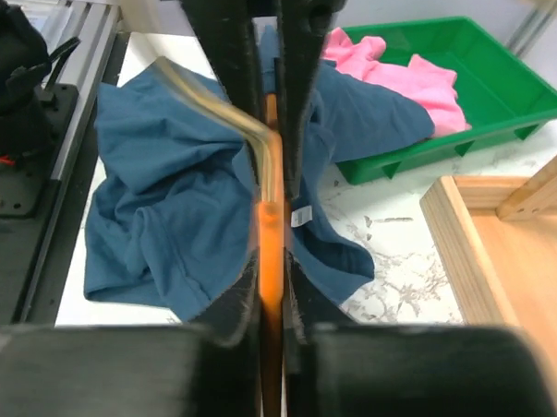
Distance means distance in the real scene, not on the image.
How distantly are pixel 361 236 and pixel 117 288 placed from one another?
25.5 centimetres

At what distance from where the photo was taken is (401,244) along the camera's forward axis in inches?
16.00

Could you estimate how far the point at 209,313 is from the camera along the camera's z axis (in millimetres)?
86

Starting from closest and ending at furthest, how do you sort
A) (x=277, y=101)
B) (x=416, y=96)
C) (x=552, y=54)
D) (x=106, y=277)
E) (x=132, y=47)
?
(x=277, y=101)
(x=106, y=277)
(x=416, y=96)
(x=132, y=47)
(x=552, y=54)

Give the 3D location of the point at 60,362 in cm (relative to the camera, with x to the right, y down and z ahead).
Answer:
(-2.0, 1.4, 3.3)

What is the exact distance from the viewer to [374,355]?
0.108ft

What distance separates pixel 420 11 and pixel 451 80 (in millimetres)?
160

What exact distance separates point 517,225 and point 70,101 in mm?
573

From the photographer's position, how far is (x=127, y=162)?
349mm

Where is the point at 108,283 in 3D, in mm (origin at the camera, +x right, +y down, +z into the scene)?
(-150, 66, 316)

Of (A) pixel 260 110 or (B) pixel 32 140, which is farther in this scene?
(B) pixel 32 140

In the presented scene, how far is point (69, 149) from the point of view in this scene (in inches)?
16.23

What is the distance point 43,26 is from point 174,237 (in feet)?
1.434

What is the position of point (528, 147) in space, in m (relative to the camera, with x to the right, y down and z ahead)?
(0.378, -0.093, 0.541)

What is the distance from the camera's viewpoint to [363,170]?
1.333 feet

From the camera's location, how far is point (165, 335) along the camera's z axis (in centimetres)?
3.4

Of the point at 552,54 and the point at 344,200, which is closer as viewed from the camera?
the point at 344,200

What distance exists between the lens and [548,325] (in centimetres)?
37.1

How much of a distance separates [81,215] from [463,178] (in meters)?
0.416

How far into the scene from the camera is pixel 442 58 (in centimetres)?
64.3

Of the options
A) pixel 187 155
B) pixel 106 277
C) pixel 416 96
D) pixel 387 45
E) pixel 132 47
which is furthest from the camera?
pixel 387 45

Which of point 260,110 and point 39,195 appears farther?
point 39,195

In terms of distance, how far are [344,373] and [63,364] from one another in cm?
2.5
